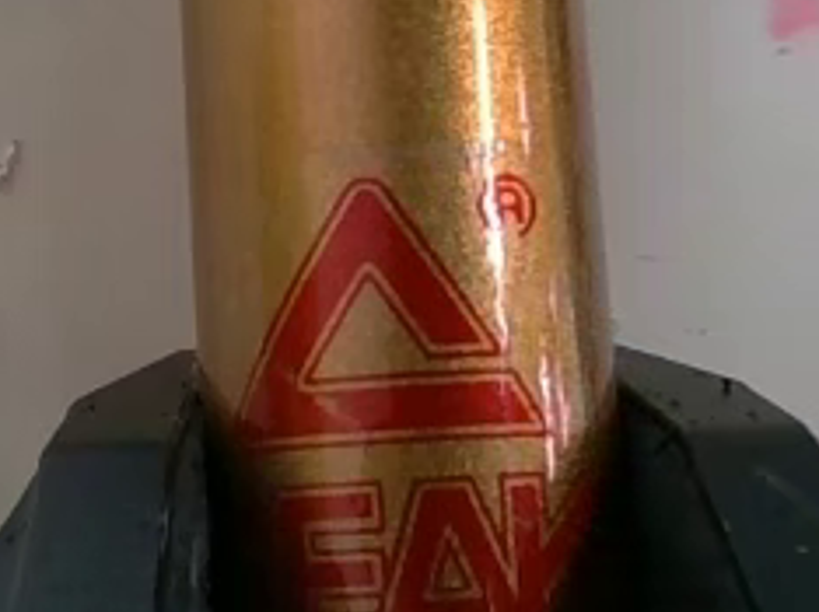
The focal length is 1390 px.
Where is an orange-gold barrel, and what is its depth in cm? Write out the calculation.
Location: (407, 337)
Endpoints: (202, 299), (596, 268)
Apparent size = √((596 − 202)² + (299 − 268)²) = 395 px
Real size ≈ 2.3 cm
Depth = focal length × real size ÷ apparent size = 1390 × 2.3 ÷ 395 = 8.1 cm
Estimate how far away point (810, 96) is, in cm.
12.0
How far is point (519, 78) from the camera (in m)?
0.08
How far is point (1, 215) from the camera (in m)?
0.10
